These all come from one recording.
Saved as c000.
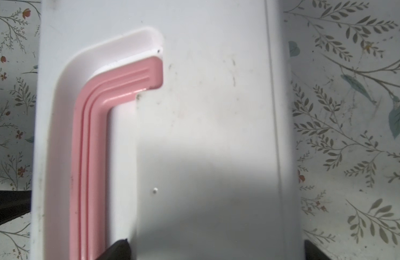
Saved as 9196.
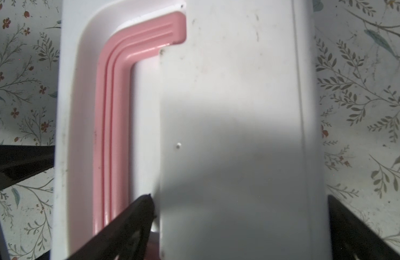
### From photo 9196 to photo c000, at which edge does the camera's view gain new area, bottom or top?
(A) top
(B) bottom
(A) top

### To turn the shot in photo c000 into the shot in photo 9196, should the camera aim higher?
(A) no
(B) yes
(A) no

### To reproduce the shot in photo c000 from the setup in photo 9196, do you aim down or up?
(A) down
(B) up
(B) up

